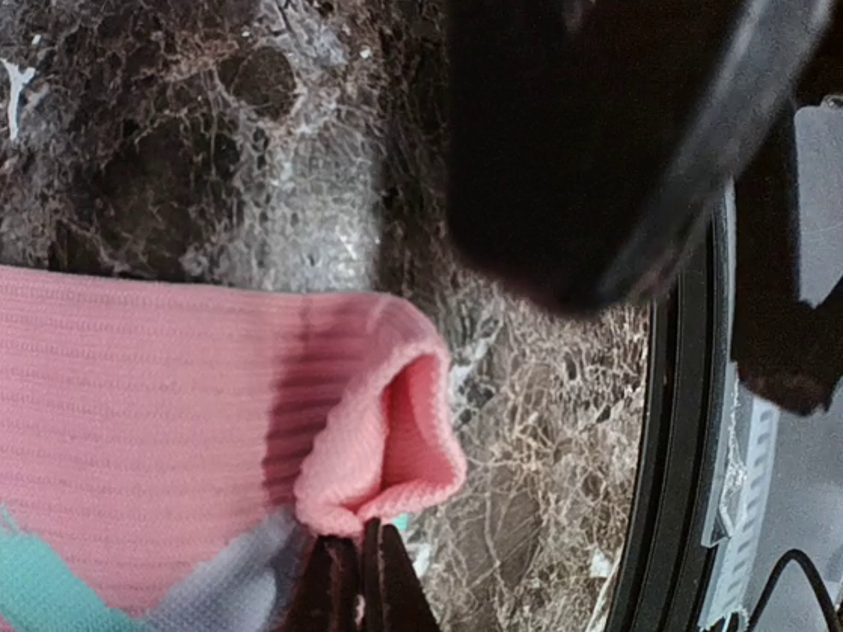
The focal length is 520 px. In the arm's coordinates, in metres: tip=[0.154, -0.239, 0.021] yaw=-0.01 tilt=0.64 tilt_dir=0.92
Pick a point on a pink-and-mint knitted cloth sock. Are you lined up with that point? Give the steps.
Pink-and-mint knitted cloth sock: at (124, 421)
Going straight down, the gripper lands at: (338, 526)
Offset right in the image ≈ -0.043 m
Offset up in the image ≈ 0.028 m
Image right, in the arm's axes = (cos(yaw), sin(yaw)) = (cos(-0.01), sin(-0.01)) = (1.000, -0.010)
Image up, in the arm's axes = (-sin(yaw), cos(yaw)) = (0.010, 1.000)
Move = offset right × image right + offset up × image up = -0.043 × (1.000, -0.010) + 0.028 × (0.010, 1.000) = (-0.043, 0.028) m
Goal = tip + move = (0.154, -0.239) + (-0.043, 0.028) = (0.111, -0.211) m
Distance to move = √((-0.043)² + 0.028²) = 0.051 m
Lined up (within 0.02 m)? 0.051 ≥ 0.02, so no
